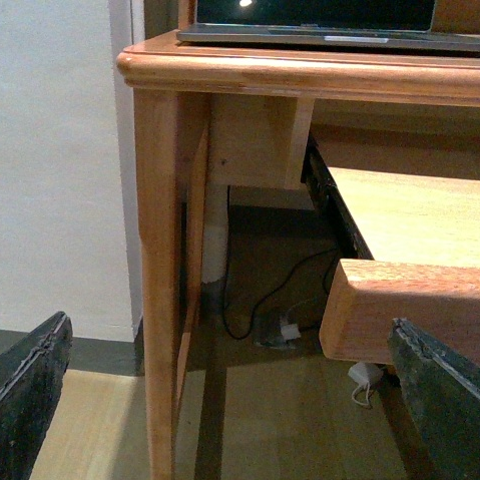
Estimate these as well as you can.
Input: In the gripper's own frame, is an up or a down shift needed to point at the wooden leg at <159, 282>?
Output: It's down.
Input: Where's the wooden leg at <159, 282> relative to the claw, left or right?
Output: Left, as far as I can tell.
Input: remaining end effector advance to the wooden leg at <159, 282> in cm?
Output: Around 26.6cm forward.
